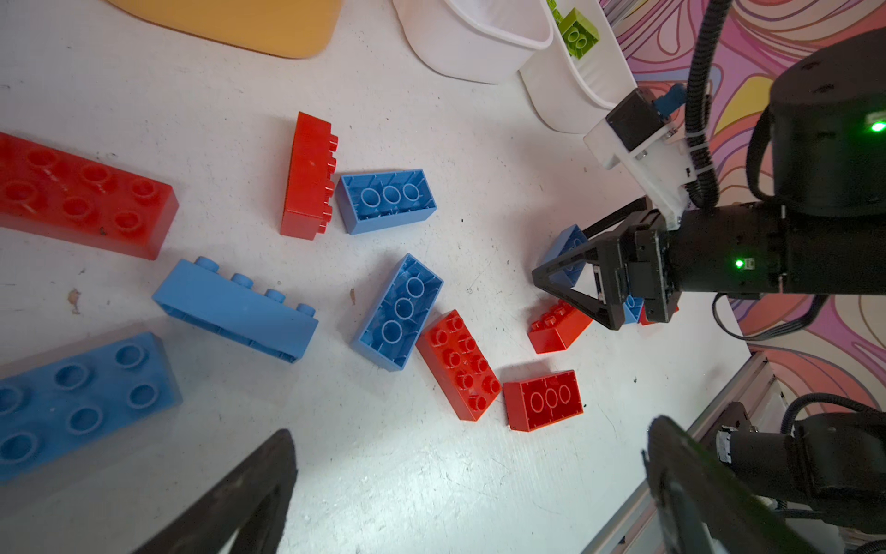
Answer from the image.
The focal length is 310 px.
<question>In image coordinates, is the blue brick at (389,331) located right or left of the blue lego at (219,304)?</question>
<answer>Right</answer>
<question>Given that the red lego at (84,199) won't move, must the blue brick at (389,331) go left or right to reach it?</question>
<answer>Left</answer>
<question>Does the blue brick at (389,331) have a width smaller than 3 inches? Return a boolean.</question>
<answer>True</answer>
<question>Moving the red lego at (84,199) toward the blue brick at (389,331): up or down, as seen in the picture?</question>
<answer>Down</answer>
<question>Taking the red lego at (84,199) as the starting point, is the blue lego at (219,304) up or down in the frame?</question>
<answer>Down</answer>
